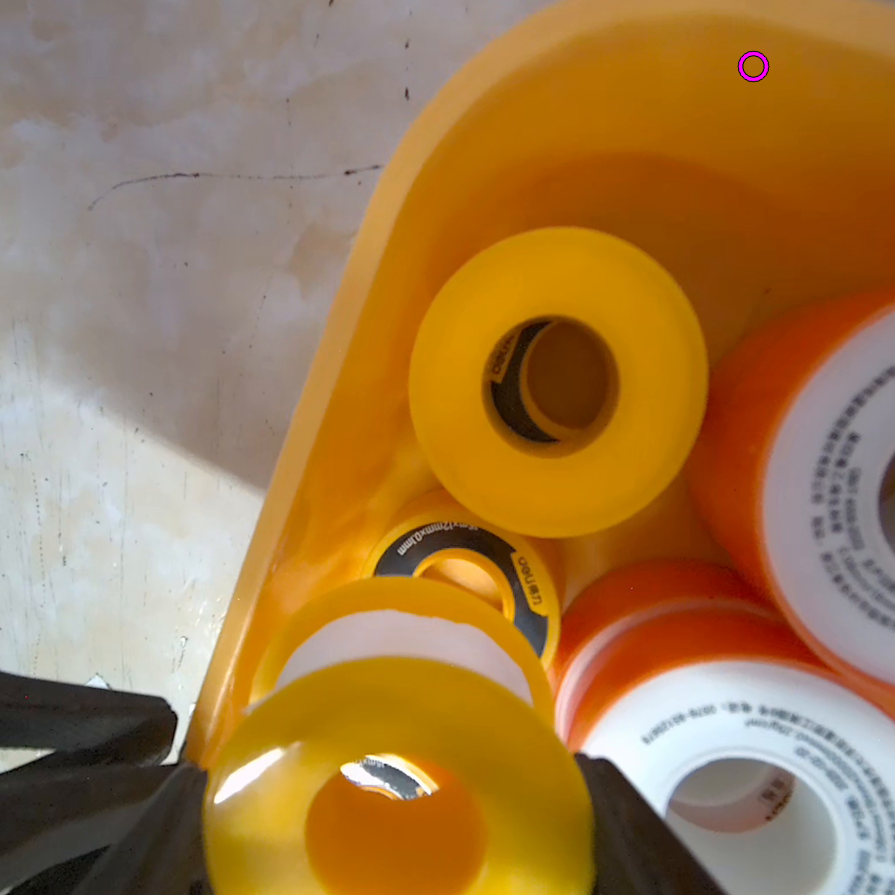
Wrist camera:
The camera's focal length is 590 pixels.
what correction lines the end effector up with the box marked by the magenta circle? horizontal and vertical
right: 6.0 cm, up: 10.0 cm
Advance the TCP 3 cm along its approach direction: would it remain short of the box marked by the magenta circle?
yes
